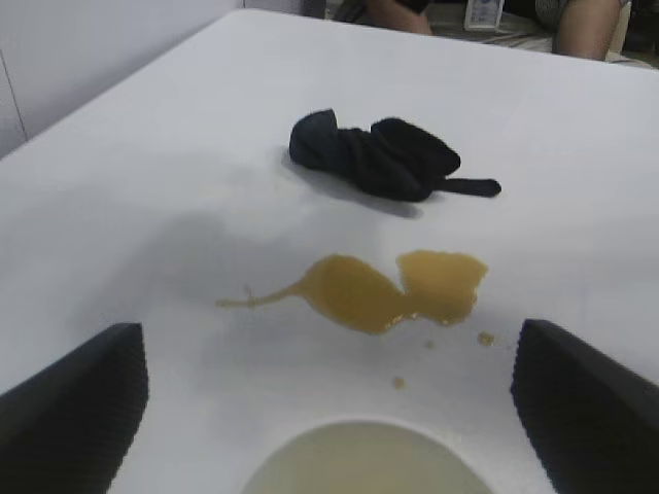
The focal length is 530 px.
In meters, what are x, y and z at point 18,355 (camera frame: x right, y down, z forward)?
(-0.135, 0.052, 0.228)

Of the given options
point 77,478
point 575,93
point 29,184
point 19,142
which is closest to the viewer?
point 77,478

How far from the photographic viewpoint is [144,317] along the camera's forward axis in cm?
25.1

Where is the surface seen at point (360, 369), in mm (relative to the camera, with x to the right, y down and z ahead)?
(11, 61, 239)

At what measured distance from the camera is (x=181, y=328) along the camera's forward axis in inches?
9.76

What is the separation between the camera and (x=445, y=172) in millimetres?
322

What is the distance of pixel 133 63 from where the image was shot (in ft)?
1.675

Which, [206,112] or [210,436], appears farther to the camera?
[206,112]

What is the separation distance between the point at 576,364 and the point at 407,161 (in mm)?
229

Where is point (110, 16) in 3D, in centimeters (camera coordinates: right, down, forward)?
(-19.7, -18.9, 46.9)

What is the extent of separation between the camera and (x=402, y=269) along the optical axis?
29.3cm

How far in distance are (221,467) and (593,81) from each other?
554 millimetres

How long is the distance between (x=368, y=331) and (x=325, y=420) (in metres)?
0.053

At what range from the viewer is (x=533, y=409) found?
0.375 feet

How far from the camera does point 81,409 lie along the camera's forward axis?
0.309 ft

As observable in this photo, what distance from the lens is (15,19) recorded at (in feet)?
1.240

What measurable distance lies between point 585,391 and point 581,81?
0.558m

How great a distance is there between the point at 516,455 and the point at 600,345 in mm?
85

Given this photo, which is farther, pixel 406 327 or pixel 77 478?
pixel 406 327

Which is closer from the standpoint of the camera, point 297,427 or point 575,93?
point 297,427

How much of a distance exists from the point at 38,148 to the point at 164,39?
244 mm

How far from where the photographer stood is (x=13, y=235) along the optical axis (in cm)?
28.8

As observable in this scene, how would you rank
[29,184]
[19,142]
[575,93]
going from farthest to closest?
[575,93]
[19,142]
[29,184]
